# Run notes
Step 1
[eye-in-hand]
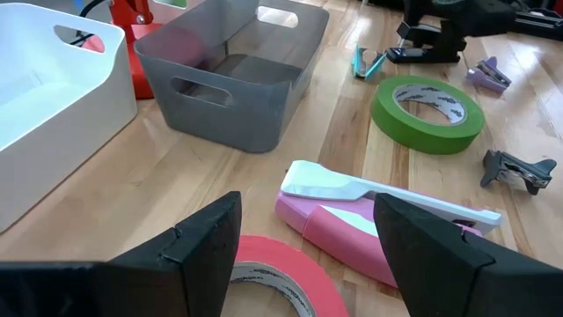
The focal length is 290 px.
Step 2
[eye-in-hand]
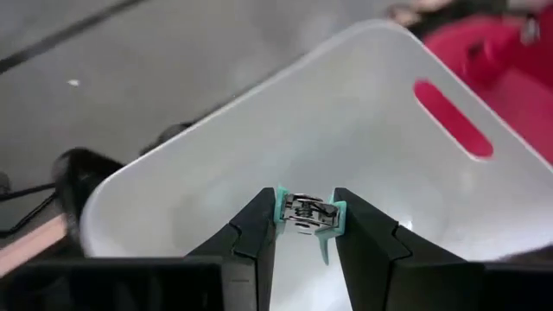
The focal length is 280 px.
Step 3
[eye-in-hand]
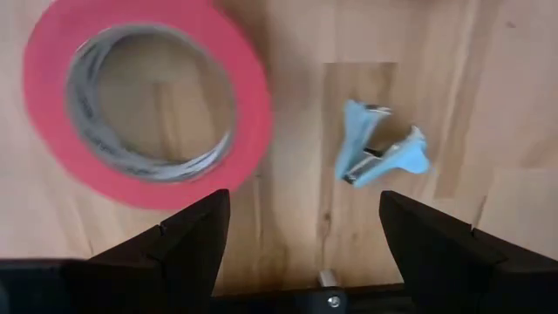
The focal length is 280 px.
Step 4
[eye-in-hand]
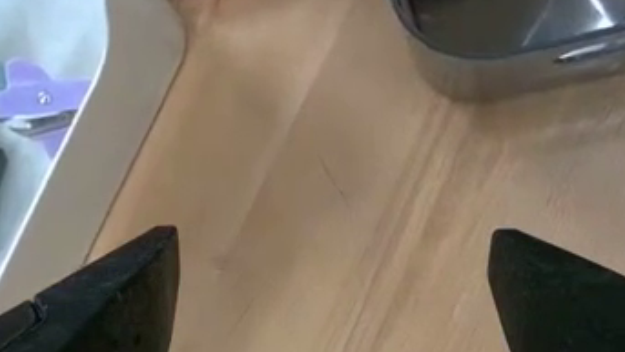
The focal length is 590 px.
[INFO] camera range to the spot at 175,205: 24.6 cm
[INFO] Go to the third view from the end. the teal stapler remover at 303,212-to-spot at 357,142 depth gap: 12.4 cm
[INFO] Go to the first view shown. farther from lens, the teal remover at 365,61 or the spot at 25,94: the teal remover at 365,61
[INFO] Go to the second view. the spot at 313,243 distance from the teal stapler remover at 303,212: 11.4 cm
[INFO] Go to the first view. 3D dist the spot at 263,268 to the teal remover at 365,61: 36.7 cm
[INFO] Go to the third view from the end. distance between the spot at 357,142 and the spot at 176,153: 13.3 cm
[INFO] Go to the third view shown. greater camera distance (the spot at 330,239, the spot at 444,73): the spot at 330,239
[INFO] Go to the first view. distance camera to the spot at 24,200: 20.6 cm
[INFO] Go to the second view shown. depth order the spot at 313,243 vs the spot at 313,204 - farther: the spot at 313,243
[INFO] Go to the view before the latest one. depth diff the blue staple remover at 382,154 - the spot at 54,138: 3.3 cm
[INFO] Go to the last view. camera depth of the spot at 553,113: 22.3 cm
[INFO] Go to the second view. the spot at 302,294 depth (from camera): 18.5 cm
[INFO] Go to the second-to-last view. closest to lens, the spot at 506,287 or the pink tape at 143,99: the spot at 506,287
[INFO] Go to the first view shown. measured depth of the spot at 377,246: 18.6 cm
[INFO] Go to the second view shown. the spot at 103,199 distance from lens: 12.9 cm
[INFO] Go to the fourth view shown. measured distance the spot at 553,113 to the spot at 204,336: 16.0 cm
